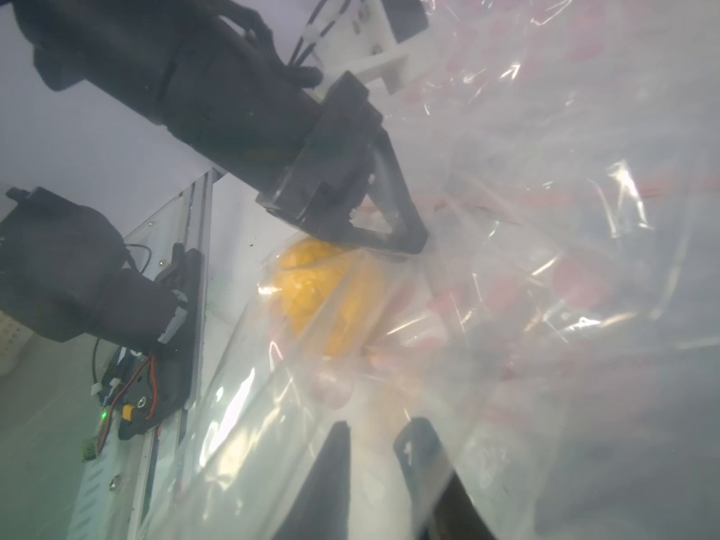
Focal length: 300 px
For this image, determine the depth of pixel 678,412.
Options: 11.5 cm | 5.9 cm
11.5 cm
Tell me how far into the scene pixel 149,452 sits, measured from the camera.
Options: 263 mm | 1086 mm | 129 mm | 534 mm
263 mm
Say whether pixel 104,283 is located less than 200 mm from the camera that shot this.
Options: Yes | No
No
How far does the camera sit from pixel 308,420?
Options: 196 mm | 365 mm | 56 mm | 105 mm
196 mm
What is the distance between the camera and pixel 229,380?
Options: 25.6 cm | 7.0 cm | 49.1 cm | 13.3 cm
25.6 cm
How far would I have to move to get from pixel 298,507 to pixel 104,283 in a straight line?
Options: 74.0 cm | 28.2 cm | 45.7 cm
28.2 cm
